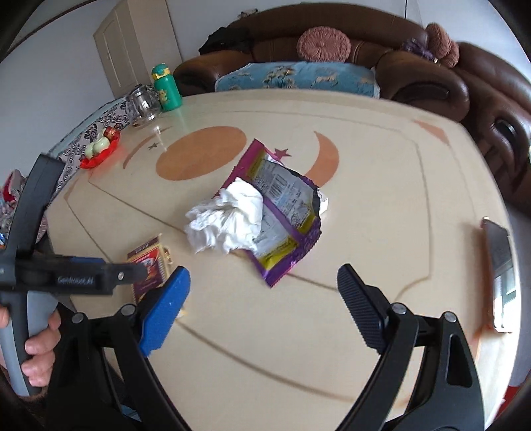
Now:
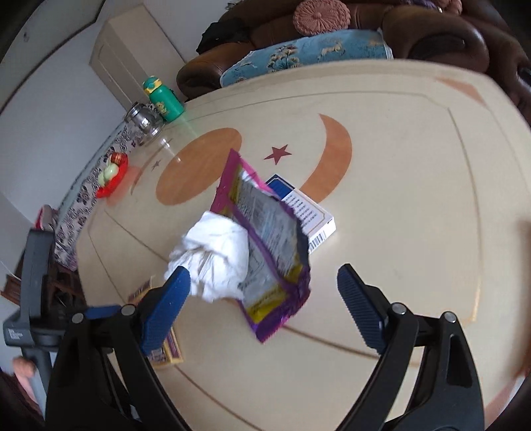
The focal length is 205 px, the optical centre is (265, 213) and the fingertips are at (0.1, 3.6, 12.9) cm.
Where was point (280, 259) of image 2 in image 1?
[295, 216]
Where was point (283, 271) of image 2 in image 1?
[297, 224]
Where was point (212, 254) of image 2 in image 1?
[235, 212]
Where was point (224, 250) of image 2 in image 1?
[246, 210]
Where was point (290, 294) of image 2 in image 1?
[299, 244]
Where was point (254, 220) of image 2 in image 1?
[271, 191]
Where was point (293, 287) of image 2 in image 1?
[303, 237]
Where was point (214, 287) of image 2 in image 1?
[236, 237]
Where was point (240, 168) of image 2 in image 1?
[264, 153]
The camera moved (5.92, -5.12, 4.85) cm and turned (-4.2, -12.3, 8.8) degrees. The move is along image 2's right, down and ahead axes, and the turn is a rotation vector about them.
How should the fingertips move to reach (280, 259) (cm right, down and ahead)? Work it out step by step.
Match in image 1: (295, 216)
Lens distortion: small
Without the rotation = (295, 216) rotated by (4.2, 12.3, -8.8) degrees = (341, 192)
Parallax in y = 192 - 259 = -67 px
Pixels from centre = 192 - 213 = -21 px
Depth = (focal length * move down - pixels from centre * move ahead) / parallax = (205 * (-5.12) - (-21) * 4.85) / (-67) = (-1049.6 - (-101.85)) / (-67) = -947.75 / (-67) = 14.1 cm
Right of the camera: about 1.1 cm
Down from the camera: about 3.3 cm
Offset = (right, down, depth) - fingertips = (1.1, 3.3, 14.1) - (0.1, 3.6, 12.9) = (1.0, -0.3, 1.2) cm
Between the fingers? maybe
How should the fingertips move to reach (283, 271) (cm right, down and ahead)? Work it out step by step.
Match in image 1: (297, 224)
Lens distortion: small
Without the rotation = (297, 224) rotated by (4.2, 12.3, -8.8) degrees = (344, 200)
Parallax in y = 200 - 271 = -71 px
Pixels from centre = 200 - 213 = -13 px
Depth = (focal length * move down - pixels from centre * move ahead) / parallax = (205 * (-5.12) - (-13) * 4.85) / (-71) = (-1049.6 - (-63.05)) / (-71) = -986.55 / (-71) = 13.9 cm
Right of the camera: about 1.3 cm
Down from the camera: about 4.1 cm
Offset = (right, down, depth) - fingertips = (1.3, 4.1, 13.9) - (0.1, 3.6, 12.9) = (1.2, 0.5, 1.0) cm
Between the fingers? maybe
